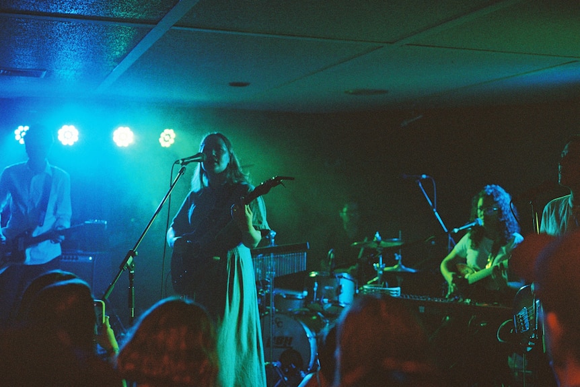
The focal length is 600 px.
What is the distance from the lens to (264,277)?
652cm

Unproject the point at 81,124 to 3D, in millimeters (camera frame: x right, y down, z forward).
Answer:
(-2606, -864, 7492)

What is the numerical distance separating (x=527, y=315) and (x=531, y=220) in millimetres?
3428

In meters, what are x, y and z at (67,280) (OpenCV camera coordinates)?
(-0.92, 0.36, 2.47)

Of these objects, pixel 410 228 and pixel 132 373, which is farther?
pixel 410 228

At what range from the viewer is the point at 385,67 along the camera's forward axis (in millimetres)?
4926

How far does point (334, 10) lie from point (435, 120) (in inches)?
175

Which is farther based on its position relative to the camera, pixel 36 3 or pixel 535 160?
pixel 535 160

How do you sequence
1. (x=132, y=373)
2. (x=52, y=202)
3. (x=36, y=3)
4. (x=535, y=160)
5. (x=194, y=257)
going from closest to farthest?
1. (x=132, y=373)
2. (x=36, y=3)
3. (x=194, y=257)
4. (x=52, y=202)
5. (x=535, y=160)

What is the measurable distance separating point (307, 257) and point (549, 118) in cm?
350

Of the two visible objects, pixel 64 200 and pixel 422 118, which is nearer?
pixel 64 200

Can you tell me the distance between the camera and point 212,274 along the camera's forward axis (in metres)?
4.15

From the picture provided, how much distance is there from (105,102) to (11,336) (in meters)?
6.61

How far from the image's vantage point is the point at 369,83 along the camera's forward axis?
5.68 m

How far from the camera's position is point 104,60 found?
4.82 metres

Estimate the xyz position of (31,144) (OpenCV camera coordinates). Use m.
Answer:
(-2.41, -0.46, 5.60)

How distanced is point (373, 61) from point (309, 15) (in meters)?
1.36

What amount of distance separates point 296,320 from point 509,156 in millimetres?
3081

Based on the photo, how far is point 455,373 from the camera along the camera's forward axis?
508 centimetres

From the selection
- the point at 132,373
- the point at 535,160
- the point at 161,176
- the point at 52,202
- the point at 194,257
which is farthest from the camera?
the point at 161,176

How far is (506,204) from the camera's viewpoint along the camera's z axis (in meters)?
5.54

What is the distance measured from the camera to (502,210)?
214 inches

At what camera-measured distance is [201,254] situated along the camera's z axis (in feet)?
13.8
